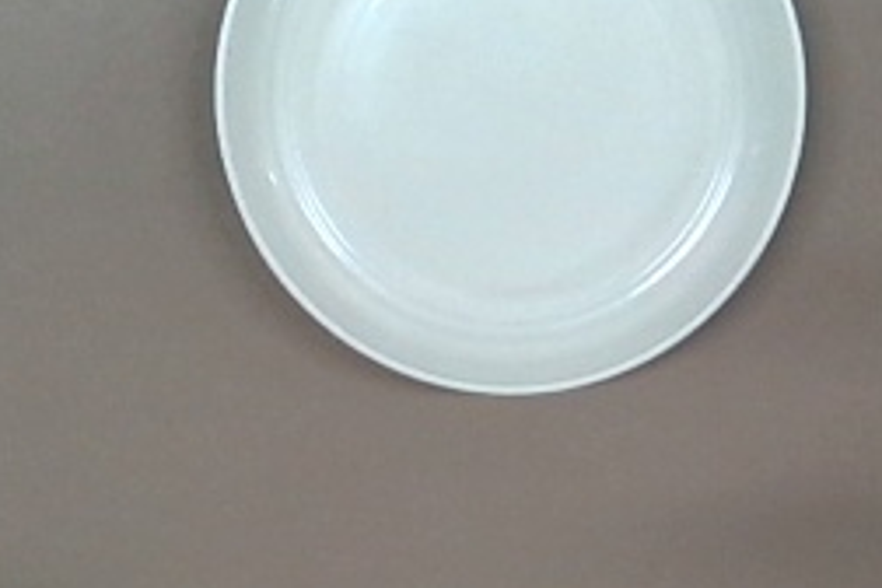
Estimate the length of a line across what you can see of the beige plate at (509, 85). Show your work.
True span ≈ 20.0 cm
Edge pixels: (215, 92), (806, 92)
Span in the image = 806 − 215 = 591 px
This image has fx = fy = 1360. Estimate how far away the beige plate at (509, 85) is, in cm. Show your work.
Distance from the camera = focal length × true span / span in the image = 1360 × 20.0 / 591 = 46.0 cm
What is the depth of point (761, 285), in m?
0.499
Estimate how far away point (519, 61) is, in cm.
47.0
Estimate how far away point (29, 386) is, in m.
0.512
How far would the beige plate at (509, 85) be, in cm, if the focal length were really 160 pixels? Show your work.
Distance from the camera = focal length × true span / span in the image = 160 × 20.0 / 591 = 5.4 cm
